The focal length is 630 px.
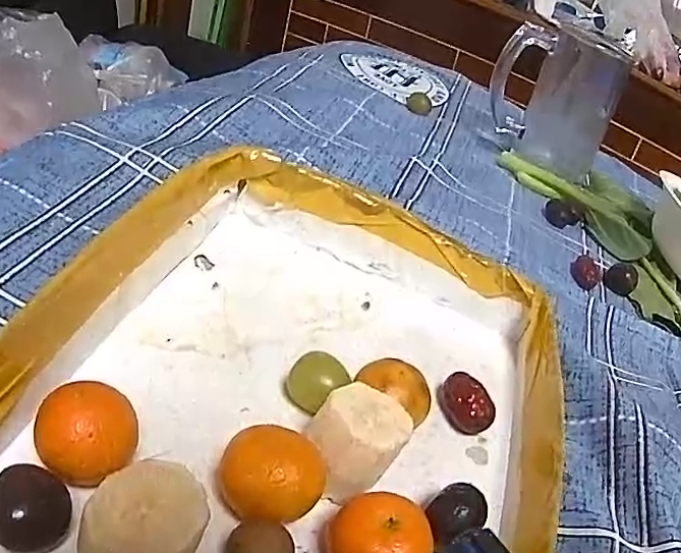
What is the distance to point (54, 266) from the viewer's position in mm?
277

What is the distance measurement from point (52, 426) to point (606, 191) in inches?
21.13

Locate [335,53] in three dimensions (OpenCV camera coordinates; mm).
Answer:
(4, -249, 672)

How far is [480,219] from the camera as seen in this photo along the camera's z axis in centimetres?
44.3

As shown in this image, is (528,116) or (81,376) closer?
(81,376)

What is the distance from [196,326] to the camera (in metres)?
0.269

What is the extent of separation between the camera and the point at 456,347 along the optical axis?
1.040ft

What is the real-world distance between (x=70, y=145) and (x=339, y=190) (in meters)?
0.168

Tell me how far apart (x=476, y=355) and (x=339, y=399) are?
0.406 ft

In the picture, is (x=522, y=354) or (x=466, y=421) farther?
(x=522, y=354)

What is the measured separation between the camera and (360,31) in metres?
1.244

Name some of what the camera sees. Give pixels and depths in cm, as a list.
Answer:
- yellow-rimmed tray (83,296): 21.7 cm

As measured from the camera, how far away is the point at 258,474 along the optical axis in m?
0.189

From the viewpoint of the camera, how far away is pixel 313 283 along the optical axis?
0.321 metres

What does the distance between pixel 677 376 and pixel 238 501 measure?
313 mm

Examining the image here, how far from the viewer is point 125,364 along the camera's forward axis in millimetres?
238

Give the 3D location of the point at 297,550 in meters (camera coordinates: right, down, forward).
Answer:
(-0.011, 0.091, 0.196)

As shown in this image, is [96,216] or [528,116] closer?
[96,216]
